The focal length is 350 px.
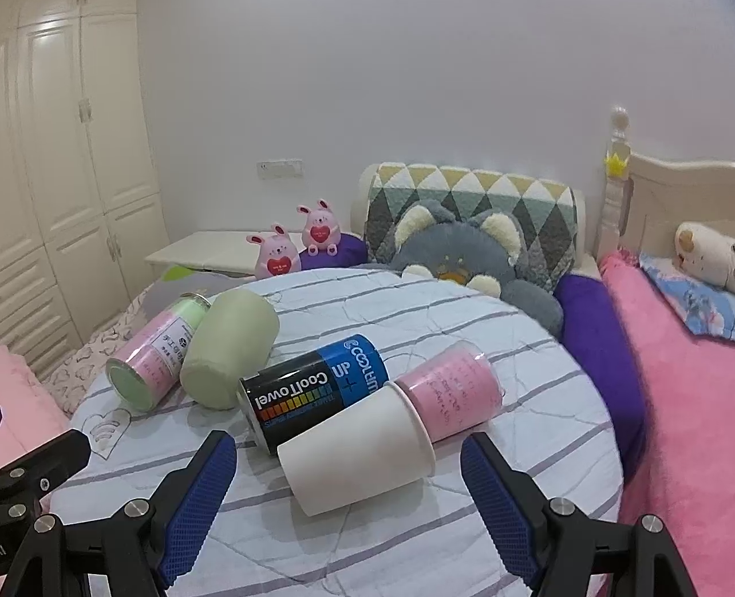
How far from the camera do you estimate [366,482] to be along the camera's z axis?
0.622ft

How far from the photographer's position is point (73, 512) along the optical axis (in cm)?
17.2

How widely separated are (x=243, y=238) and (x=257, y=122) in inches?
21.72

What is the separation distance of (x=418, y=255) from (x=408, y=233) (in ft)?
0.282

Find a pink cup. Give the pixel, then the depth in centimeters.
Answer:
(450, 391), 24.1 centimeters

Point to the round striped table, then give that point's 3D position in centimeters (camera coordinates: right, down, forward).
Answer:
(353,582), at (-0.6, 16.5, 15.7)

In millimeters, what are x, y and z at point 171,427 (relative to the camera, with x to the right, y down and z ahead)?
(-179, 114, 270)

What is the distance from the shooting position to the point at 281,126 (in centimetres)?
133.9

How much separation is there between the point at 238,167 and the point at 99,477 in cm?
157.0

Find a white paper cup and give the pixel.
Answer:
(359, 462)

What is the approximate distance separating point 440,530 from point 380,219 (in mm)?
1019

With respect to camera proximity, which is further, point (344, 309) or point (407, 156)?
point (407, 156)

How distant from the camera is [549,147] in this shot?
981mm

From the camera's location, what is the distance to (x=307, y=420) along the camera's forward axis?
0.787 feet

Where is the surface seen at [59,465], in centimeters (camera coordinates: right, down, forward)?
(-12.3, 6.2, 8.8)

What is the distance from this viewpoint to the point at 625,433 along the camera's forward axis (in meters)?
0.451

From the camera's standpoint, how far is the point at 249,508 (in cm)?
20.5

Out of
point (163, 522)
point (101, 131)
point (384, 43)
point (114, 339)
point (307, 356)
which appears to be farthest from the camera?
point (101, 131)

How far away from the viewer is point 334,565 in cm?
16.8

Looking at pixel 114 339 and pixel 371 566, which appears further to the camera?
pixel 114 339
